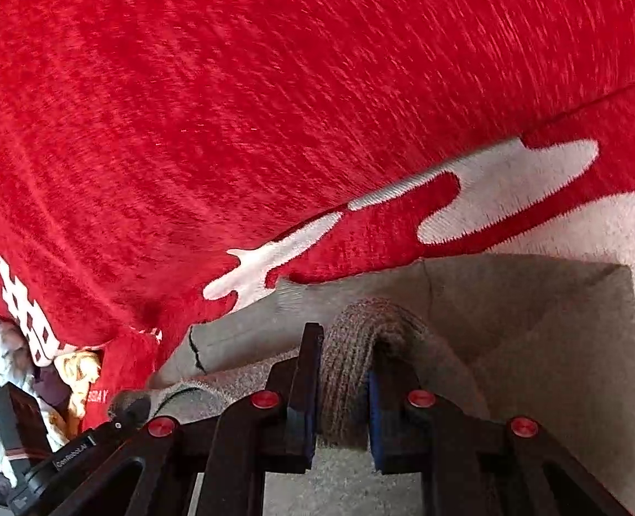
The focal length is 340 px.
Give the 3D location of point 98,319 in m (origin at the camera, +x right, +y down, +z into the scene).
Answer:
(-0.311, 0.087, 0.405)

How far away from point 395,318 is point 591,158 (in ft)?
0.39

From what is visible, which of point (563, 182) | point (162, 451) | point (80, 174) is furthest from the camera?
point (80, 174)

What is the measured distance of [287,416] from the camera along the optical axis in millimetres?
78

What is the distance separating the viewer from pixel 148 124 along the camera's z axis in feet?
0.49

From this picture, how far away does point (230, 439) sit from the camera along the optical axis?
0.07 metres

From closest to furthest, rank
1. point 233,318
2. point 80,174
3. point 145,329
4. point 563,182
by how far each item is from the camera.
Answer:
point 563,182, point 80,174, point 233,318, point 145,329

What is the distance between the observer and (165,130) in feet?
0.50

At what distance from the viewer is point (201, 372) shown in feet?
0.85

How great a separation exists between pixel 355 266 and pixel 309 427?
0.12 meters

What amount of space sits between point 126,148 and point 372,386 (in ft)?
0.56

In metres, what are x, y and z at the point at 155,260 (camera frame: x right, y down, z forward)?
(-0.130, 0.003, 0.250)

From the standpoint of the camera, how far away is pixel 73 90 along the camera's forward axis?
0.14 metres

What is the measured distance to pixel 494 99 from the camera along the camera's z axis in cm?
11.8

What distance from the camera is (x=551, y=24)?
0.08 m

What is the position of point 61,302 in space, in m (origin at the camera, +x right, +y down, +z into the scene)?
(-0.334, 0.059, 0.348)

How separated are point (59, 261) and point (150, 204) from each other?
0.632 ft

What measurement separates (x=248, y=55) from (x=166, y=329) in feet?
1.16

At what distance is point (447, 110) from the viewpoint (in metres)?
0.13

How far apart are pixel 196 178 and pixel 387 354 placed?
0.13 m

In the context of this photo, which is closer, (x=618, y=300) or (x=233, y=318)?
(x=618, y=300)

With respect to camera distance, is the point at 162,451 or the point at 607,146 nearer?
the point at 162,451
